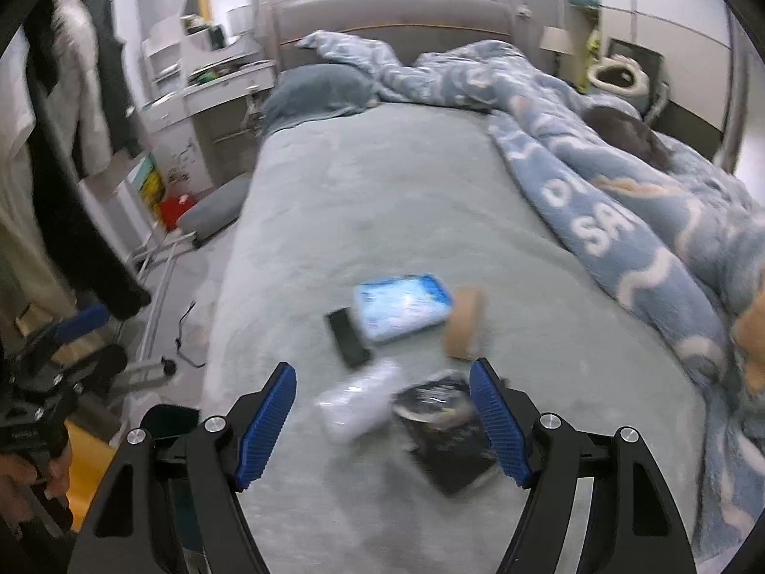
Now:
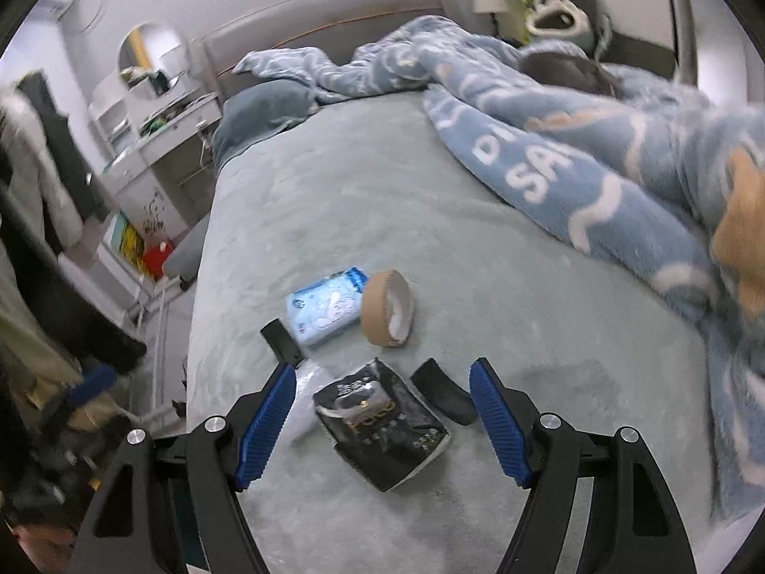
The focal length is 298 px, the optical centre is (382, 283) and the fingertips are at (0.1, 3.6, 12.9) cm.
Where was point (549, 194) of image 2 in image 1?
[609, 251]
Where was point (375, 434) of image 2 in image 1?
[450, 442]
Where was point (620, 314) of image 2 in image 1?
[648, 369]
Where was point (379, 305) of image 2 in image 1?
[469, 320]
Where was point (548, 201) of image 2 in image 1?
[607, 257]
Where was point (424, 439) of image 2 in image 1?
[491, 451]
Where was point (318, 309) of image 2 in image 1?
[390, 307]
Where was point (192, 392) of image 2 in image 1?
[220, 362]
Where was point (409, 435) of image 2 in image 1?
[480, 446]
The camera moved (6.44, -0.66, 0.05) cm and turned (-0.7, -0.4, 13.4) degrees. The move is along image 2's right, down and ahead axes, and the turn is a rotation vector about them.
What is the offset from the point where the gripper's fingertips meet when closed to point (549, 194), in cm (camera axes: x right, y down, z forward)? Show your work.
Match in image 1: (609, 251)
Lens distortion: too large to triangulate
Estimated depth ≈ 23.4 cm
Right of the camera ≈ 15.4 cm
Down from the camera ≈ -8.2 cm
From the fingertips = (right, down, depth) - fingertips = (15.4, -8.2, 23.4) - (0.1, 3.6, 12.9) = (15.3, -11.8, 10.5) cm
Between the fingers? no
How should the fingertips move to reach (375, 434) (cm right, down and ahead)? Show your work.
Match in image 1: (450, 442)
Lens distortion: too large to triangulate
Estimated depth ≈ 14.9 cm
Right of the camera ≈ -0.4 cm
Down from the camera ≈ 8.3 cm
From the fingertips = (right, down, depth) - fingertips = (-0.4, 8.3, 14.9) - (0.1, 3.6, 12.9) = (-0.5, 4.7, 2.0) cm
Between the fingers? no
